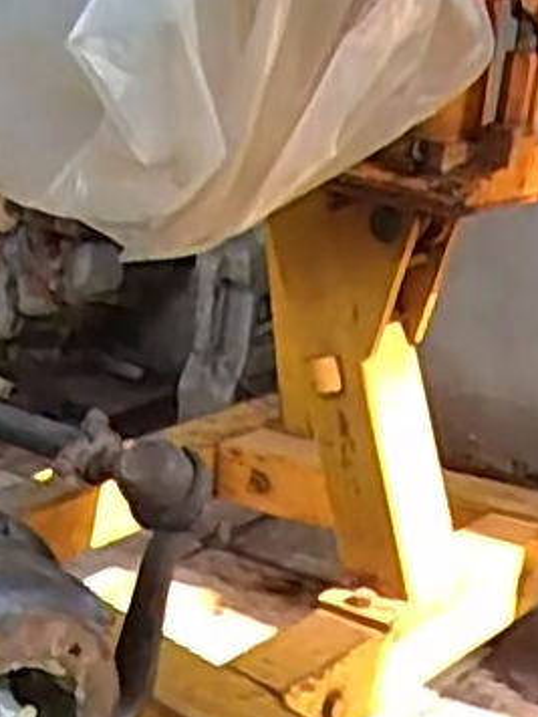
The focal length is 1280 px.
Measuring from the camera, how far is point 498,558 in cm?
120.0

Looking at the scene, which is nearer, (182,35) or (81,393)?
(182,35)

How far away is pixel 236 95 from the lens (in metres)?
0.803

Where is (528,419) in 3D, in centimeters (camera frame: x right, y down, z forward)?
(34.9, 8.3, 172.0)

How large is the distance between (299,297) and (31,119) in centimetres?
30.0

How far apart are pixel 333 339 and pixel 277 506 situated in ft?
1.291

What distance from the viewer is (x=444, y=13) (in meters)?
0.727

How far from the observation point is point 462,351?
5.735 feet

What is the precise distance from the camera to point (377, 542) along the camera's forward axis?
1099 millimetres

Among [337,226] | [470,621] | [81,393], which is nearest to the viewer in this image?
[337,226]

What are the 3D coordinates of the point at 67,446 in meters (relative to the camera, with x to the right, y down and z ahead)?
(-0.114, 0.050, 0.721)

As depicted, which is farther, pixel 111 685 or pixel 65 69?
pixel 65 69

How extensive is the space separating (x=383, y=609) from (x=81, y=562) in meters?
0.372

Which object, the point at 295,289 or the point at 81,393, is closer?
the point at 295,289

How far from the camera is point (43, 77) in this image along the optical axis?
0.800 metres

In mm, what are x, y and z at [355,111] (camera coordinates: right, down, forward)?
(53, -152, 793)

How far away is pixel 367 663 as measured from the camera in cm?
101.4

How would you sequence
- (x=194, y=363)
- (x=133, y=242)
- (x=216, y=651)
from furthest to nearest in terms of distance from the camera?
1. (x=194, y=363)
2. (x=216, y=651)
3. (x=133, y=242)

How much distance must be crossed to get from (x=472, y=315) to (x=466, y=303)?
0.020 metres

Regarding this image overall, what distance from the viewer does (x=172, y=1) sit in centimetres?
71.0

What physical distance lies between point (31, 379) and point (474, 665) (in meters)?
0.888

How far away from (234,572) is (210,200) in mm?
748

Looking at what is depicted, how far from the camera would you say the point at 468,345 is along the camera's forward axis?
1.744 meters
